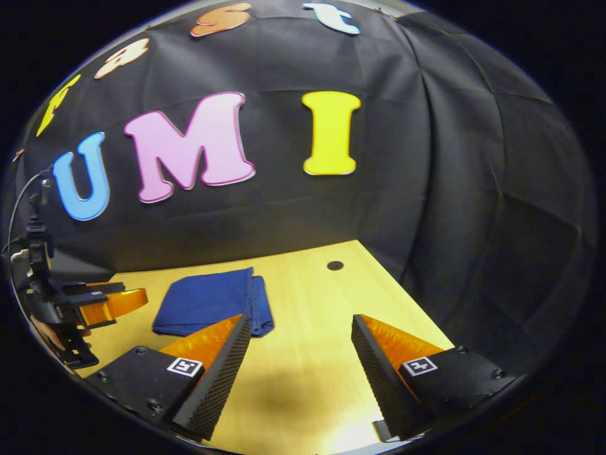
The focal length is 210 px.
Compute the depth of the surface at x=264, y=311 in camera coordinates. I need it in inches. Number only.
16.6
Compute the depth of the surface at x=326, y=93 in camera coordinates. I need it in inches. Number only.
18.4
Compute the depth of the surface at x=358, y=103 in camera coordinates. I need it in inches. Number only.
19.5
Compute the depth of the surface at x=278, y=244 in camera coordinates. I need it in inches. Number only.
27.1
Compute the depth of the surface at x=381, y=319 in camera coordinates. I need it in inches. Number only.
15.7
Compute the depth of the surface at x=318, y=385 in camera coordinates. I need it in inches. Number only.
10.4
